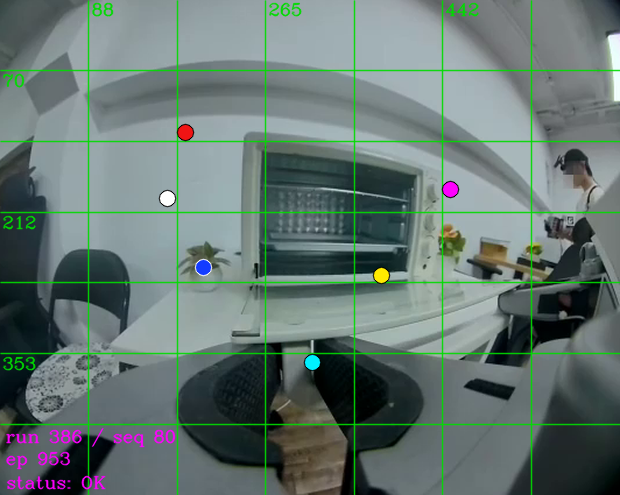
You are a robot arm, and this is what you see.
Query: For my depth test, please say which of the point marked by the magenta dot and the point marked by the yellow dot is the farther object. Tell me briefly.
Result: The point marked by the magenta dot, I'd say.
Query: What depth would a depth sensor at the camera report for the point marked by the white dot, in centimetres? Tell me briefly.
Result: Estimated at 57.7 centimetres.
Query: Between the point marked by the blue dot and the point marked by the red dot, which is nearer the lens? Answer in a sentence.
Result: It looks like the point marked by the blue dot is nearer.
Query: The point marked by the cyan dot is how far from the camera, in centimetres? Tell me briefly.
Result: Approximately 9.7 centimetres.
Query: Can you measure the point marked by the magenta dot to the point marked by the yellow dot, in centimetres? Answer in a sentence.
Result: I get 104.9 centimetres.
